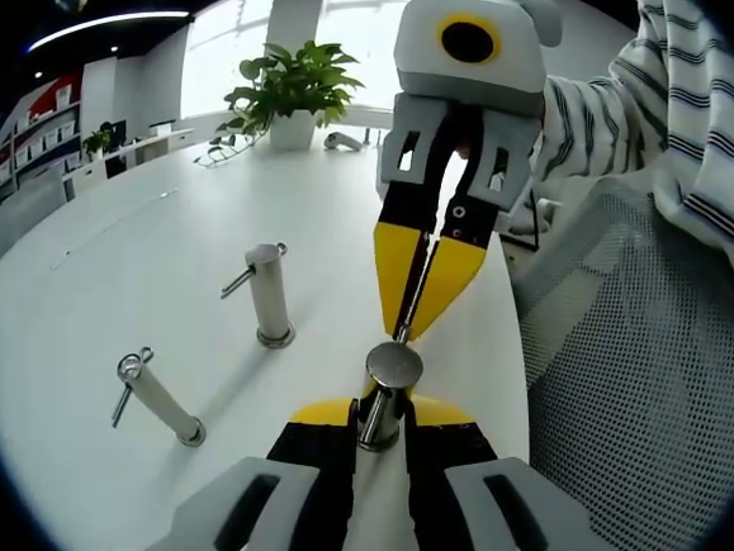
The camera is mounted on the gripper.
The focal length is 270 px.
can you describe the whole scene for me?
two grippers with yellow and black jaws are working on a metal pin at a white table, and two other metal pins with thin split pins through them stand to the left. a leafy potted plant sits further back near bright windows, and someone in a striped top is on the right beside a grey mesh surface. shelves and another plant can be seen in the room behind.
I wonder if the surface at 573,304 is further away from the camera than the cotter pin seen at 407,322. True or false?
True.
What's the depth to the surface at 244,223 (mm)?
301 millimeters.
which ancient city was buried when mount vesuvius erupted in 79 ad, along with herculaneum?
pompeii was buried in that eruption.
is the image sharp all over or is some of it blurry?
it's a bit soft overall, and the background is less clear than the things on the table.
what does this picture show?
a gripper with yellow-tipped jaws holds a metal pin over a white table while a second, similar gripper reaches in, with two more metal pins standing nearby.
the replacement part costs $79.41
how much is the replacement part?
the replacement part is $79.41.
